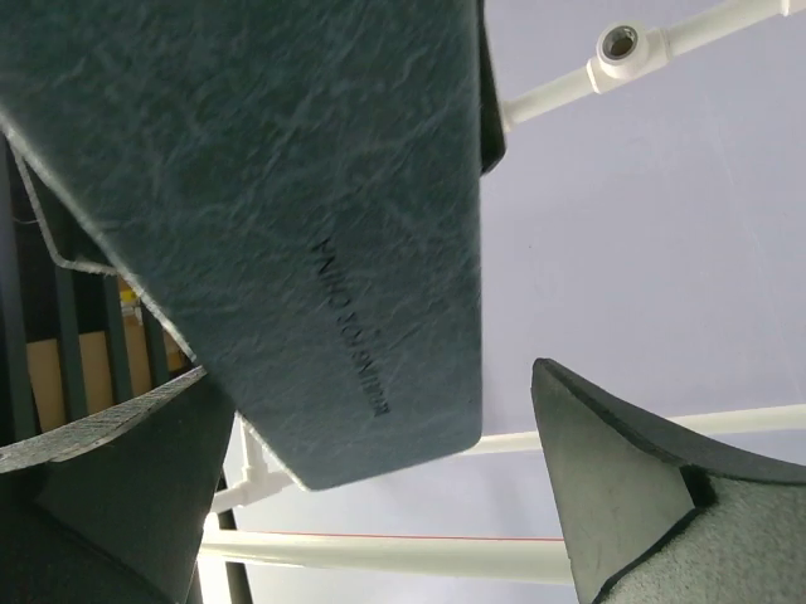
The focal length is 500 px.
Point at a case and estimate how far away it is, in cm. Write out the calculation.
Position in the image: (290, 214)
Edge pixels: (58, 244), (479, 244)
Size in the image = 479 - 58 = 421 px
Physical size ≈ 7.3 cm
Distance = focal length * physical size / size in the image = 500 * 7.3 / 421 = 8.7 cm
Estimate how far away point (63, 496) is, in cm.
7.3
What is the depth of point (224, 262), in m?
0.09
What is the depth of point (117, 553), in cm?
8.7
